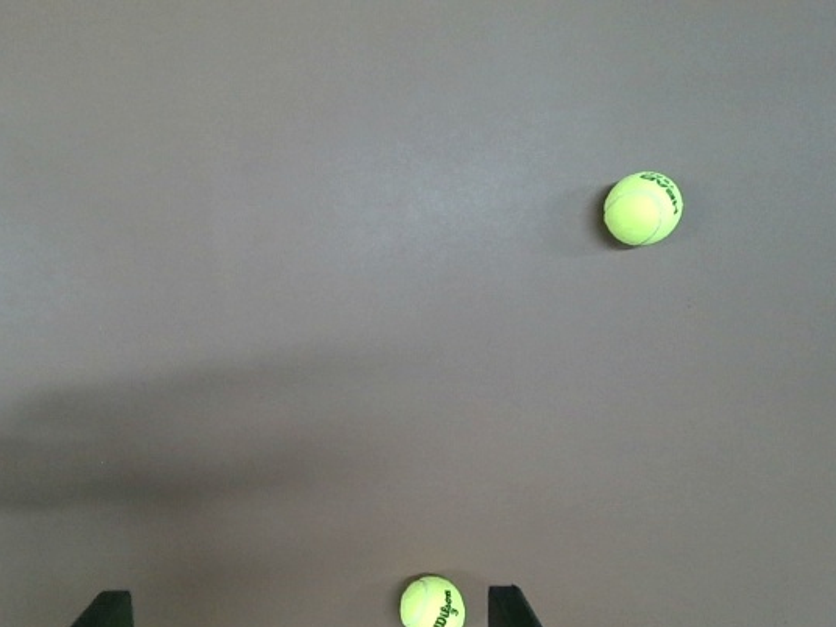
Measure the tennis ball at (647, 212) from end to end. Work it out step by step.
Real size ≈ 6.5 cm
Edges: (618, 183), (668, 232)
Apparent size = √((668 − 618)² + (232 − 183)²) = 70 px
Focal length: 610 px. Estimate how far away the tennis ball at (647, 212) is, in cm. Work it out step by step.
Distance from the camera = focal length × real size / apparent size = 610 × 6.5 / 70 = 56.6 cm
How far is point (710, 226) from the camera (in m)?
0.601
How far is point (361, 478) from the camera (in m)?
0.656
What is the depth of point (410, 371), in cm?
63.3
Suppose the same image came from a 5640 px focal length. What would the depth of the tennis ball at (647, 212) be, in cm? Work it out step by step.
Distance from the camera = focal length × real size / apparent size = 5640 × 6.5 / 70 = 523.7 cm
